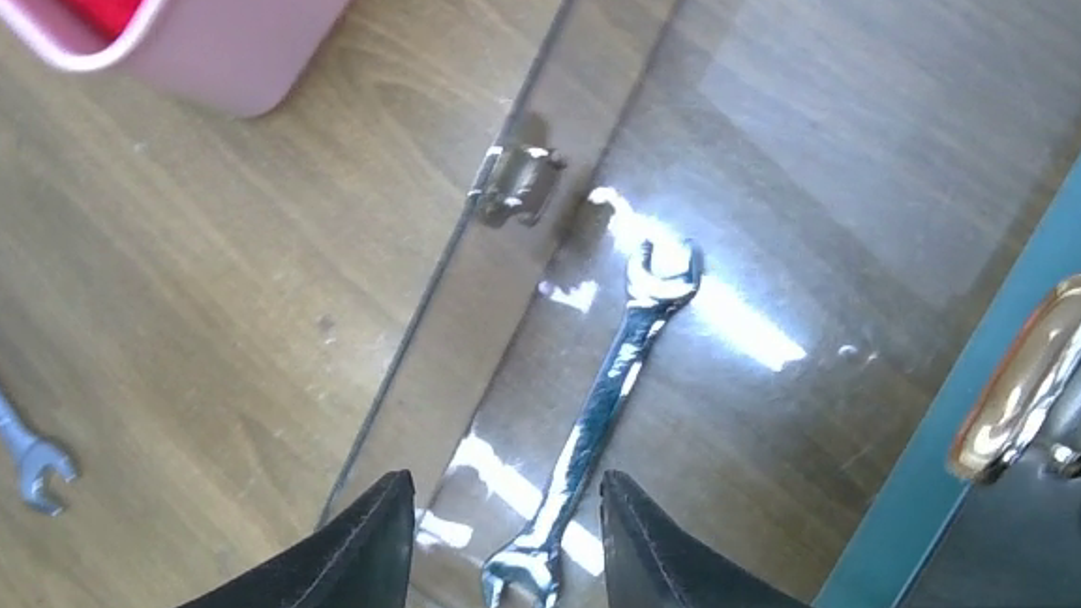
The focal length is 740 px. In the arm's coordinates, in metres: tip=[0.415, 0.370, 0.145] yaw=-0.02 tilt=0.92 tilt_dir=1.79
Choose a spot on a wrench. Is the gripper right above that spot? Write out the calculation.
Wrench: at (528, 562)
Where the gripper would land: (621, 450)
Error right in the image ≈ -0.036 m
Error up in the image ≈ -0.043 m
Image right, in the arm's axes = (cos(yaw), sin(yaw)) = (cos(-0.02), sin(-0.02)) = (1.000, -0.020)
Image up, in the arm's axes = (-sin(yaw), cos(yaw)) = (0.020, 1.000)
Move = error right * image right + error up * image up = -0.036 * (1.000, -0.020) + (-0.043) * (0.020, 1.000) = (-0.037, -0.042) m
Target = tip + move = (0.415, 0.370) + (-0.037, -0.042) = (0.378, 0.328) m
Length of the move = sqrt((-0.037)^2 + (-0.042)^2) = 0.056 m
Lined up (within 0.02 m)? 0.056 >= 0.02, so no
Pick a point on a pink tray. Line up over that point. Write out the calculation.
Pink tray: at (228, 27)
Where the gripper would land: (621, 450)
Error right in the image ≈ -0.123 m
Error up in the image ≈ 0.147 m
Image right, in the arm's axes = (cos(yaw), sin(yaw)) = (cos(-0.02), sin(-0.02)) = (1.000, -0.020)
Image up, in the arm's axes = (-sin(yaw), cos(yaw)) = (0.020, 1.000)
Move = error right * image right + error up * image up = -0.123 * (1.000, -0.020) + 0.147 * (0.020, 1.000) = (-0.120, 0.149) m
Target = tip + move = (0.415, 0.370) + (-0.120, 0.149) = (0.295, 0.519) m
Length of the move = sqrt((-0.120)^2 + 0.149^2) = 0.191 m
Lined up to begin with (within 0.02 m)? 0.191 >= 0.02, so no
